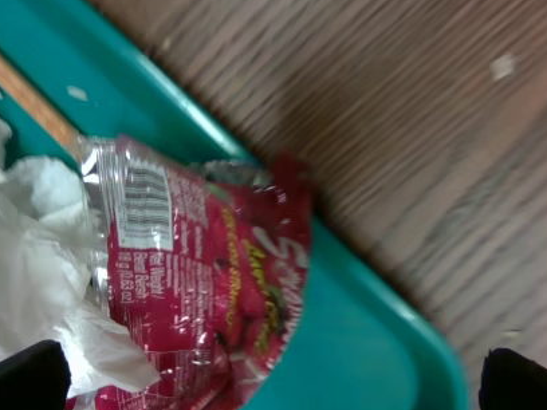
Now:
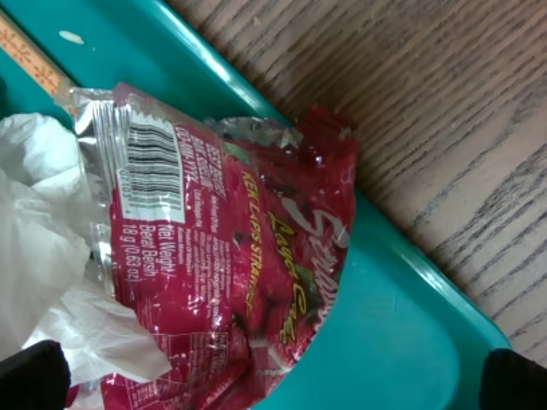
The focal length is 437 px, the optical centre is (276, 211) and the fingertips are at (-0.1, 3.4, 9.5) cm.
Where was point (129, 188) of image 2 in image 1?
[125, 221]
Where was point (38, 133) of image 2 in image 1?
[45, 173]
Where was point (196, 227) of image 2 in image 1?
[182, 253]
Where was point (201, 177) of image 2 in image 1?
[187, 211]
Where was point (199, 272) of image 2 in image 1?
[184, 294]
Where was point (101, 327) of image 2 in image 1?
[98, 343]
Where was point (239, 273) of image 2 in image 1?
[220, 294]
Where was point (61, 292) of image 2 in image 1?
[64, 311]
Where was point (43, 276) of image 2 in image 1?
[50, 296]
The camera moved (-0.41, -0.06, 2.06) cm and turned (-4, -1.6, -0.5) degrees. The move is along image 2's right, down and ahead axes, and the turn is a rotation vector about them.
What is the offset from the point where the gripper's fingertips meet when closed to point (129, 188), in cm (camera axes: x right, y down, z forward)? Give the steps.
Same point in image 1: (125, 221)
Lens distortion: small
With the camera's turn undone = (125, 221) rotated by (4, 1.6, 0.5) degrees = (138, 189)
Disparity in x = 138 - 129 = 9 px, too small to triangulate
Estimated depth: about 9.6 cm
Right of the camera = (x - centre x) * depth / focal length = (129 - 276) * 9.6 / 437 = -3.2 cm
Down from the camera = (y - centre y) * depth / focal length = (188 - 211) * 9.6 / 437 = -0.5 cm
Offset = (right, down, depth) - fingertips = (-3.2, -0.5, 9.6) - (-0.1, 3.4, 9.5) = (-3.1, -3.9, 0.1) cm
Between the fingers? no
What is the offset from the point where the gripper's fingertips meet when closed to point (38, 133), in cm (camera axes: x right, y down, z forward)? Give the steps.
Same point in image 1: (45, 173)
Lens distortion: small
With the camera's turn undone = (45, 173) rotated by (4, 1.6, 0.5) degrees = (59, 141)
Disparity in x = 59 - 38 = 21 px
Pixels from centre = 59 - 276 = -217 px
Depth = (focal length * move right - pixels from centre * move ahead) / disparity = (437 * (-0.41) - (-217) * 2.06) / 21 = (-179.17 - (-447.02)) / 21 = 267.85 / 21 = 12.8 cm
Right of the camera = (x - centre x) * depth / focal length = (38 - 276) * 12.8 / 437 = -7.0 cm
Down from the camera = (y - centre y) * depth / focal length = (133 - 211) * 12.8 / 437 = -2.3 cm
Offset = (right, down, depth) - fingertips = (-7.0, -2.3, 12.8) - (-0.1, 3.4, 9.5) = (-6.9, -5.7, 3.3) cm
Between the fingers? no
